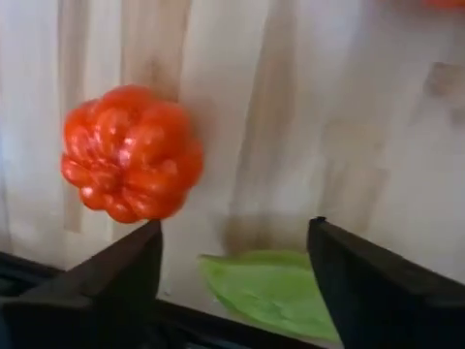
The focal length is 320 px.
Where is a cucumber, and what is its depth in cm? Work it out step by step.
Location: (268, 291)
Edges: (266, 329), (275, 251)
Span in the image = sqrt((275 - 266)^2 + (329 - 251)^2) = 79 px
Real span: about 4.8 cm
Distance = focal length * real span / span in the image = 320 * 4.8 / 79 = 19.4 cm
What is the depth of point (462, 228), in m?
0.19
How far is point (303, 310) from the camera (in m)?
0.18
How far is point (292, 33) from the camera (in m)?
0.17
